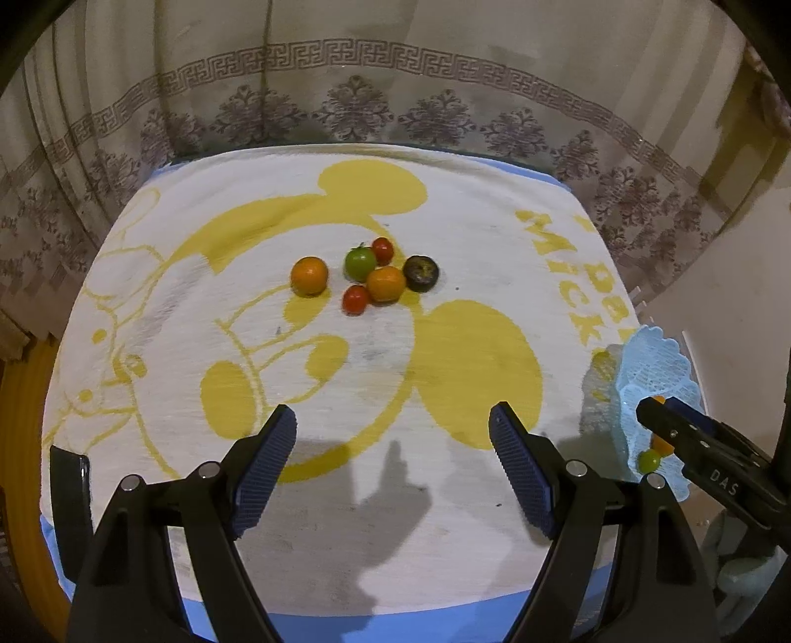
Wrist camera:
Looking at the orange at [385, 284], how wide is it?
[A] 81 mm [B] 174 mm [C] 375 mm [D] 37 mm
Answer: [D] 37 mm
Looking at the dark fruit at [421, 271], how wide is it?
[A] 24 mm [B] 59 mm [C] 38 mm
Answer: [C] 38 mm
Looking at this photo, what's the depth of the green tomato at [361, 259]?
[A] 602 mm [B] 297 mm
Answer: [B] 297 mm
